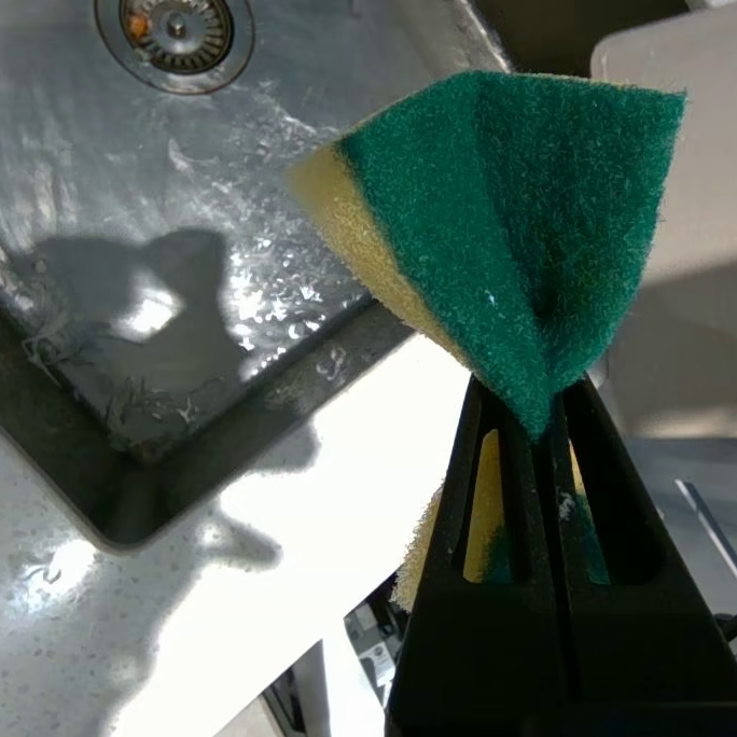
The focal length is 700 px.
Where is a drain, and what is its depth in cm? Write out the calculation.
Pixel: (181, 41)
Edge pixels: (108, 46), (252, 46)
Apparent size = 252 - 108 = 144 px
True size ≈ 9.4 cm
Distance from the camera = focal length · true size / apparent size = 700 · 9.4 / 144 = 45.7 cm
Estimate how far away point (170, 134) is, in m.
0.477
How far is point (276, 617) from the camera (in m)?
0.379
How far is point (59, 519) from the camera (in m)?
0.337
